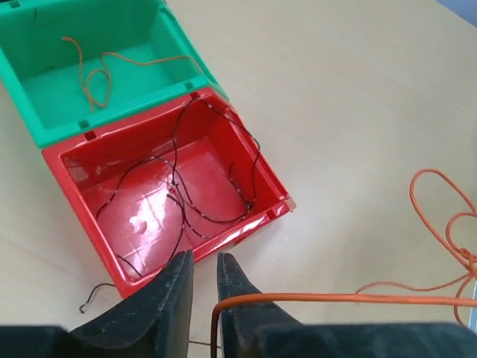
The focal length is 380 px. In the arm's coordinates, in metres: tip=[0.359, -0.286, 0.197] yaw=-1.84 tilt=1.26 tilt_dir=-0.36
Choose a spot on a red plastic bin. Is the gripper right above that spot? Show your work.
Red plastic bin: at (136, 231)
Spot straight below the gripper: (159, 311)
Gap right in the picture: about -0.024 m
Gap up in the picture: about 0.068 m
Picture right, in the arm's axes = (cos(yaw), sin(yaw)) = (cos(-1.84), sin(-1.84)) = (-0.266, -0.964)
Picture up, in the arm's axes = (-sin(yaw), cos(yaw)) = (0.964, -0.266)
Move = gap right * picture right + gap up * picture up = -0.024 * (-0.266, -0.964) + 0.068 * (0.964, -0.266) = (0.072, 0.005) m
Target = tip + move = (0.359, -0.286) + (0.072, 0.005) = (0.431, -0.281) m
Length of the move = sqrt(0.072^2 + 0.005^2) = 0.072 m
Lined up (within 0.02 m)? 0.072 >= 0.02, so no
